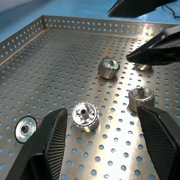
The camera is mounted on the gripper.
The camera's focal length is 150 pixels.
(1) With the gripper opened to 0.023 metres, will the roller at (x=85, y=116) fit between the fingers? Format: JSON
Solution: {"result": false}
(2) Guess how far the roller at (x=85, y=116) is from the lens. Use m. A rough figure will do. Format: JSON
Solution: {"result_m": 0.20}
